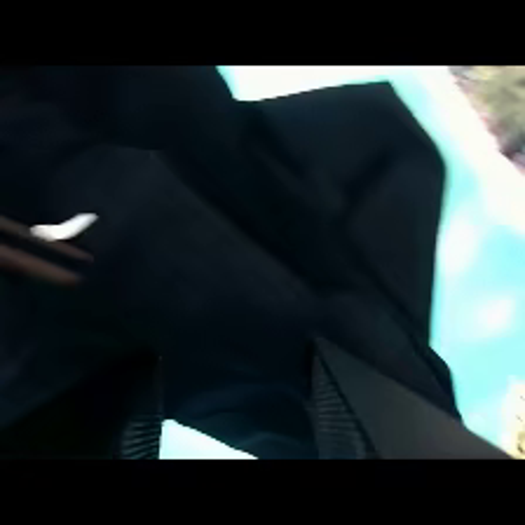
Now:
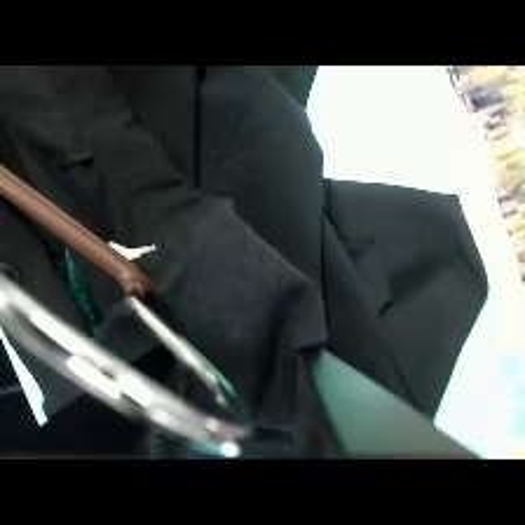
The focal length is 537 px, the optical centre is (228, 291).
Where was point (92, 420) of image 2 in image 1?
on the gripper
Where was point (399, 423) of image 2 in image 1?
on the gripper
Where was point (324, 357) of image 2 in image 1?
on the gripper
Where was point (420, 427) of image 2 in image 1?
on the gripper
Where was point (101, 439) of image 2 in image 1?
on the gripper
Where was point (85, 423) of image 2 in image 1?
on the gripper
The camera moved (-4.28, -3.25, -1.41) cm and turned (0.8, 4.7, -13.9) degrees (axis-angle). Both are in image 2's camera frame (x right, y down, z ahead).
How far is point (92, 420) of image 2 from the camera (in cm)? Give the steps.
Same point in image 1: it moves with the camera, so can't triangulate
Depth ~ 10.6 cm
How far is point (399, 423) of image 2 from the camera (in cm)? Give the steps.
Same point in image 1: it moves with the camera, so can't triangulate
Depth ~ 10.7 cm
